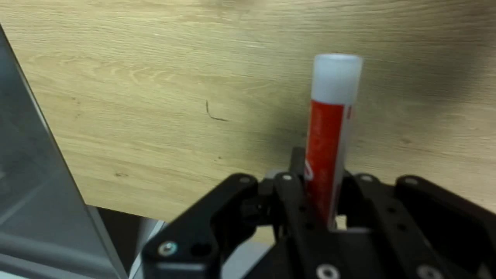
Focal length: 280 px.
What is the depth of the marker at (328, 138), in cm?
11.2
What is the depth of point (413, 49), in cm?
28.3
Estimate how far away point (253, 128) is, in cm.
37.8
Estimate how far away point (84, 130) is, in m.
0.451
